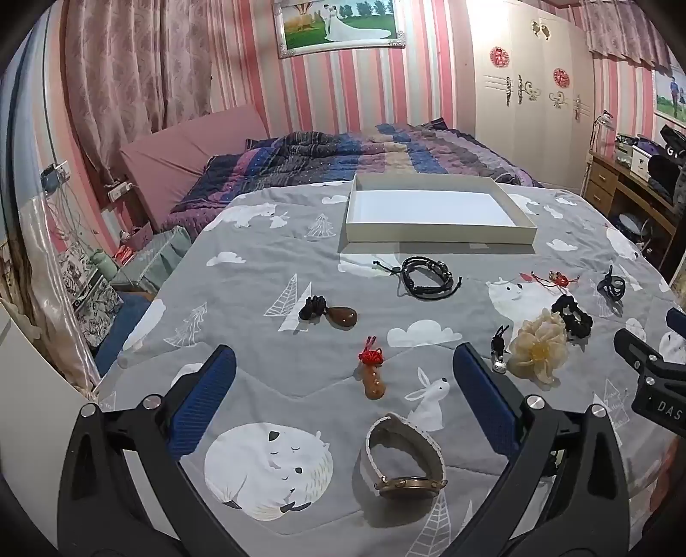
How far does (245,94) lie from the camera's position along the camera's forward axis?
2.414m

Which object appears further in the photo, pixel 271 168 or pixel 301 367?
pixel 271 168

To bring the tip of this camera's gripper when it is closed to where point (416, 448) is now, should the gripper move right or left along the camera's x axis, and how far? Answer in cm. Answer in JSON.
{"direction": "right", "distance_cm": 6.1}

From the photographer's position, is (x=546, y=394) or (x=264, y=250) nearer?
(x=546, y=394)

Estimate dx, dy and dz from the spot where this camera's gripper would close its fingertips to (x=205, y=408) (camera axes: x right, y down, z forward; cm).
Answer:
(-5.0, 1.5, -5.2)

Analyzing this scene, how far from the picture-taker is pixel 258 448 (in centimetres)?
18.8

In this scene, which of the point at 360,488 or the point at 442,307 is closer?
the point at 360,488

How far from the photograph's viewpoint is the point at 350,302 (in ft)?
1.059

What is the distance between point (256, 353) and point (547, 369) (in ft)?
1.032

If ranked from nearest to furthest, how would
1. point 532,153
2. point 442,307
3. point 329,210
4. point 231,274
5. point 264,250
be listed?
1. point 442,307
2. point 231,274
3. point 264,250
4. point 329,210
5. point 532,153

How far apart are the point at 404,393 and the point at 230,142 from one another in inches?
96.96

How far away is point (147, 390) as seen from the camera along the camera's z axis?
0.228 m

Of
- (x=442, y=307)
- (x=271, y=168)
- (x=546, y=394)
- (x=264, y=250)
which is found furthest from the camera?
(x=271, y=168)

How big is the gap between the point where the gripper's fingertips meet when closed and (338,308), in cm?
17.8

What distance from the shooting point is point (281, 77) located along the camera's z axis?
7.635 ft

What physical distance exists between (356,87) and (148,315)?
2.959 meters

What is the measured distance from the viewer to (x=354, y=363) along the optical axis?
10.03 inches

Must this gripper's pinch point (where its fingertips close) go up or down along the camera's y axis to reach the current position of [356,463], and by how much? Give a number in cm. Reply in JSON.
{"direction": "down", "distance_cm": 12.0}

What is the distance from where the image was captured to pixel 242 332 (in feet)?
0.970

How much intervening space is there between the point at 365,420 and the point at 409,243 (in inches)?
11.05

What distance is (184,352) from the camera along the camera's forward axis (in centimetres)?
27.4

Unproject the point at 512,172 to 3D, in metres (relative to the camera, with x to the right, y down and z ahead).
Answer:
(0.865, -0.511, 1.080)

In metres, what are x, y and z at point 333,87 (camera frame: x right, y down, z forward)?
(-0.091, -2.035, 2.388)

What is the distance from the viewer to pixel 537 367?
0.670ft

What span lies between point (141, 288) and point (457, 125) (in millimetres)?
3178

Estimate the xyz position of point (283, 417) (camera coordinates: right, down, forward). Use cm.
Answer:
(-5.4, 13.2, 21.4)

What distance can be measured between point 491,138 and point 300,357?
2.673 m
